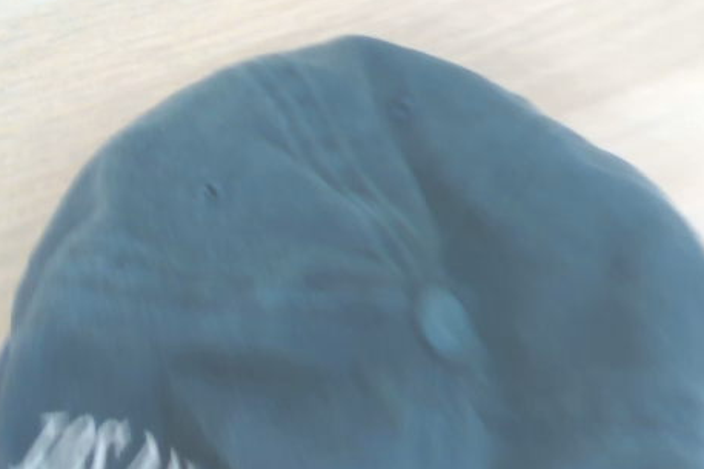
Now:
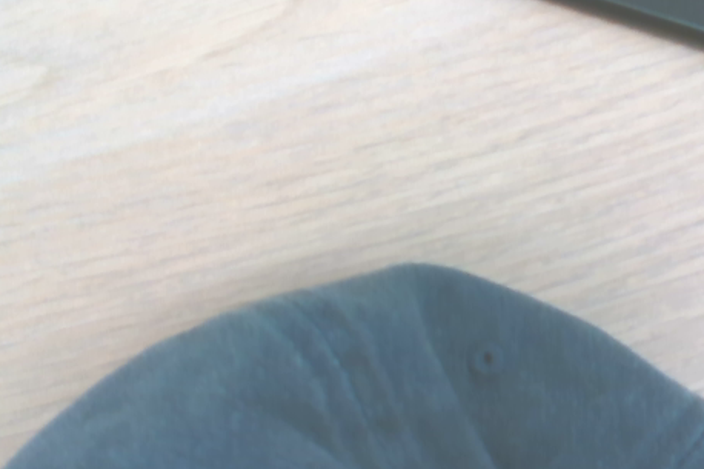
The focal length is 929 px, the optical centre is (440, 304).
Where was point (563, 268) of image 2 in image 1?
[464, 41]
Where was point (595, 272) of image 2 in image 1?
[486, 44]
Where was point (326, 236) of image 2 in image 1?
[300, 21]
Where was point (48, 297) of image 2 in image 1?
[113, 64]
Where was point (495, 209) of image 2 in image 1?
[417, 1]
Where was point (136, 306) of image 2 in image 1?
[172, 70]
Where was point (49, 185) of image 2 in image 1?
out of view
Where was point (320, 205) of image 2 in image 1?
out of view
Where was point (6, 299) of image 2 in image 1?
[86, 65]
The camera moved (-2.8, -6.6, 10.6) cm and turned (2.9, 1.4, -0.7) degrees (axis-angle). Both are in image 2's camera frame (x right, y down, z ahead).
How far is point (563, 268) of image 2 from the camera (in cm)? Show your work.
Match in image 1: (464, 41)
Lens distortion: small
Corrected for the turn = (464, 41) rotated by (-2.9, -1.4, 0.7) degrees = (444, 91)
Shift in y = 91 - 268 = -177 px
Pixels from centre = 91 - 304 = -213 px
Depth = (focal length * move down - pixels from centre * move ahead) / shift = (929 * (-6.6) - (-213) * 10.6) / (-177) = (-6131.4 - (-2257.8)) / (-177) = -3873.6 / (-177) = 21.9 cm
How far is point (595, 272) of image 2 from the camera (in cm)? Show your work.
Match in image 1: (486, 44)
Lens distortion: small
Corrected for the turn = (486, 44) rotated by (-2.9, -1.4, 0.7) degrees = (466, 95)
Shift in y = 95 - 272 = -177 px
Pixels from centre = 95 - 304 = -209 px
Depth = (focal length * move down - pixels from centre * move ahead) / shift = (929 * (-6.6) - (-209) * 10.6) / (-177) = (-6131.4 - (-2215.4)) / (-177) = -3916 / (-177) = 22.1 cm
